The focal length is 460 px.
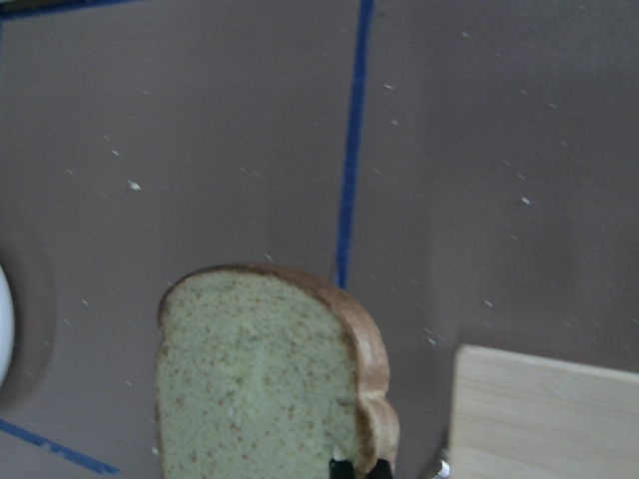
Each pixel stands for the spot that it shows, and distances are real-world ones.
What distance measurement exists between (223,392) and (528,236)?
0.198 meters

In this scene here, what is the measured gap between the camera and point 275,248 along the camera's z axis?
0.347 metres

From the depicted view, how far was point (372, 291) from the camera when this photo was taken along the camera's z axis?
0.313 m

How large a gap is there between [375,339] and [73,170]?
1.313ft

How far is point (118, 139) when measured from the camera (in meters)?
0.422

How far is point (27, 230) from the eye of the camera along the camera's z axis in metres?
0.476

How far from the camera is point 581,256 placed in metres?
0.261

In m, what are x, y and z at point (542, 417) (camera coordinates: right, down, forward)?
(0.123, 0.099, 0.255)

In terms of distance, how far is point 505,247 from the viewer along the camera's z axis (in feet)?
0.912

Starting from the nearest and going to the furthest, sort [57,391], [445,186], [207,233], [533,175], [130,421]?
1. [533,175]
2. [445,186]
3. [207,233]
4. [130,421]
5. [57,391]

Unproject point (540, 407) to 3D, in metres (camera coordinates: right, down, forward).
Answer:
(0.122, 0.094, 0.256)

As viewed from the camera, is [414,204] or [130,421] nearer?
[414,204]

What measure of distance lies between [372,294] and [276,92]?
16.9 centimetres

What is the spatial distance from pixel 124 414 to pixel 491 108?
388mm

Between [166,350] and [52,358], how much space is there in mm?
353

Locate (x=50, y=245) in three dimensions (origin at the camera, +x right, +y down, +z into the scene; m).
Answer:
(-0.269, 0.008, 0.459)

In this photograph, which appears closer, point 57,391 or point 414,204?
point 414,204

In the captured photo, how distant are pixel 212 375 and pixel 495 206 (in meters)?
0.197

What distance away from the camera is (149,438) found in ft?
1.302

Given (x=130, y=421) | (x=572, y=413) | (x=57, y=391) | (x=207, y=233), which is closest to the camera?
(x=572, y=413)

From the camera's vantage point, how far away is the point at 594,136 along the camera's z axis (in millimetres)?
259

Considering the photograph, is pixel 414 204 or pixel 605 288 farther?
pixel 414 204

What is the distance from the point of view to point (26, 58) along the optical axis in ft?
1.588
